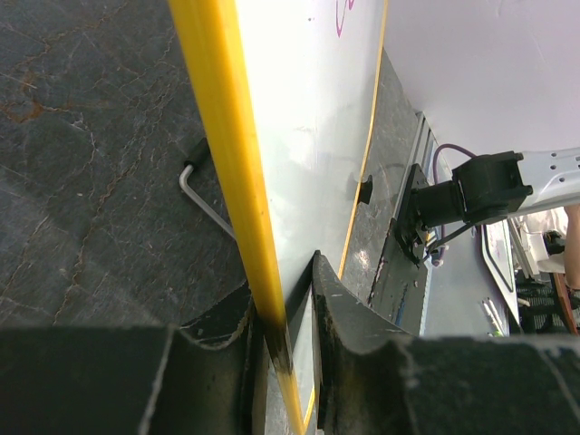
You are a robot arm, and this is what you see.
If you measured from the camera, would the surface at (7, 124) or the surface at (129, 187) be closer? The surface at (7, 124).
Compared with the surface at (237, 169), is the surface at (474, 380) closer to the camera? Yes.
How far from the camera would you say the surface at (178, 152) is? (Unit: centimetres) 23.6 centimeters.
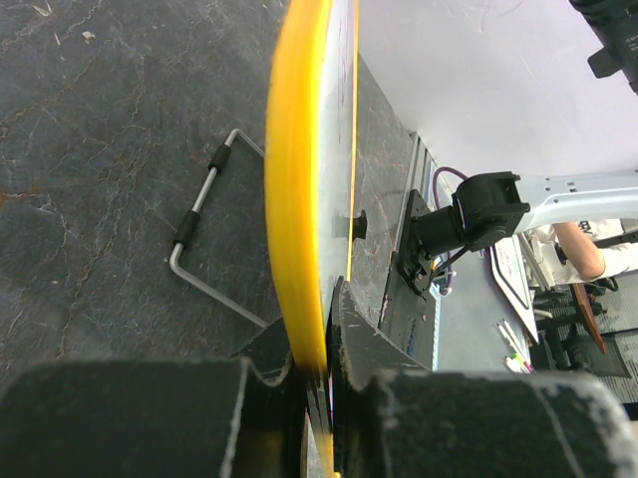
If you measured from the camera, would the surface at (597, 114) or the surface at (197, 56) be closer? The surface at (197, 56).
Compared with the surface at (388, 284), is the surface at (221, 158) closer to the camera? Yes.
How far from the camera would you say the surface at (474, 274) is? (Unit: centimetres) 79.0 centimeters.
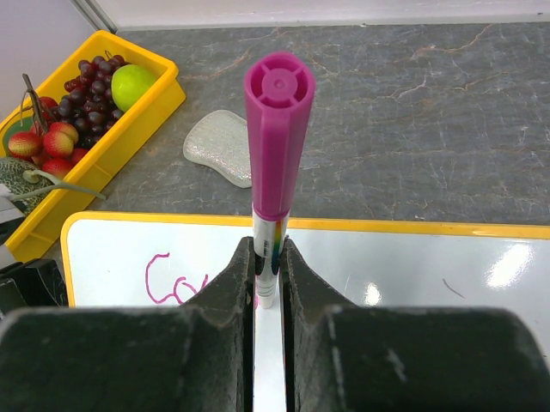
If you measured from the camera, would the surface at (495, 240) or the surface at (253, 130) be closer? The surface at (253, 130).
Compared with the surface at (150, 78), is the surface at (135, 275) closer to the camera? Yes.
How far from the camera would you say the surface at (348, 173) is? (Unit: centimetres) 39.6 centimeters.
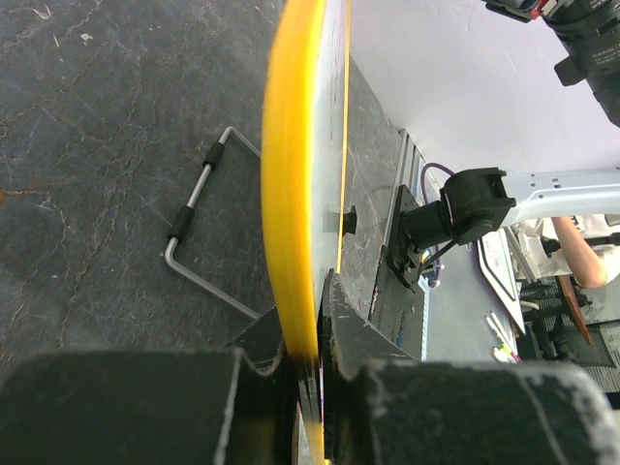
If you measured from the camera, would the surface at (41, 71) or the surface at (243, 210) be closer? The surface at (41, 71).
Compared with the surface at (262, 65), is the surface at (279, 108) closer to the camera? Yes.
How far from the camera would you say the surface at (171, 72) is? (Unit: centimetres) 30.8 centimeters.
